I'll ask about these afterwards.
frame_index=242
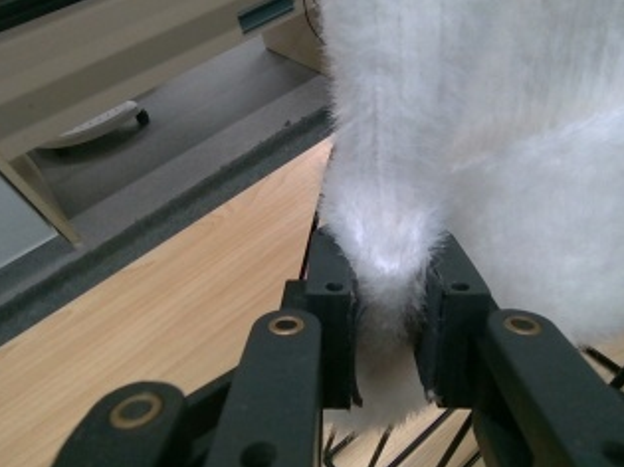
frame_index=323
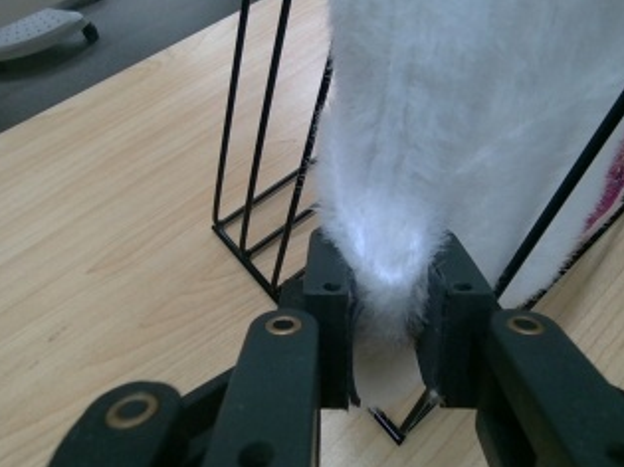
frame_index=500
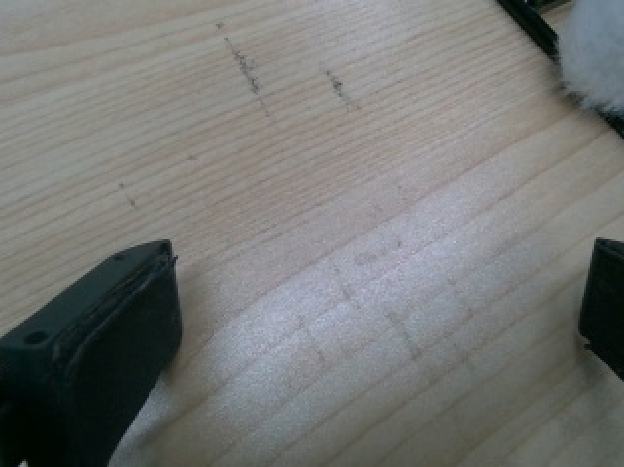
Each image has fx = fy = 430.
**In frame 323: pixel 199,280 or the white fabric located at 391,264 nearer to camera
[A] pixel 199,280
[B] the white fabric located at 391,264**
[B] the white fabric located at 391,264

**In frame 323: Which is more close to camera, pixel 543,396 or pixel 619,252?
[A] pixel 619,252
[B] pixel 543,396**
[B] pixel 543,396

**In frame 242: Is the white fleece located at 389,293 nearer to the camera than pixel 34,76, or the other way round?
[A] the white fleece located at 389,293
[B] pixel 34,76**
[A] the white fleece located at 389,293

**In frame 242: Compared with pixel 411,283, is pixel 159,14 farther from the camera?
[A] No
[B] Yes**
[B] Yes

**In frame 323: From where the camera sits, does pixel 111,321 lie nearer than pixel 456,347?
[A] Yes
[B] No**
[B] No

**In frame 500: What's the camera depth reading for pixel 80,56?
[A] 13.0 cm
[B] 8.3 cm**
[A] 13.0 cm

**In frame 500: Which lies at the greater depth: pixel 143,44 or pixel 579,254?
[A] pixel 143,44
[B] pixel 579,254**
[A] pixel 143,44

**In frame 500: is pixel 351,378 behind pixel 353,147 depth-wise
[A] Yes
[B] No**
[B] No

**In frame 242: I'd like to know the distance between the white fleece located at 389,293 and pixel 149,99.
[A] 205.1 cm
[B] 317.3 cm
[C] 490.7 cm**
[A] 205.1 cm

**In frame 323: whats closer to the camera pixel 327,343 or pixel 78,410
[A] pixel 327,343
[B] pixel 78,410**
[A] pixel 327,343

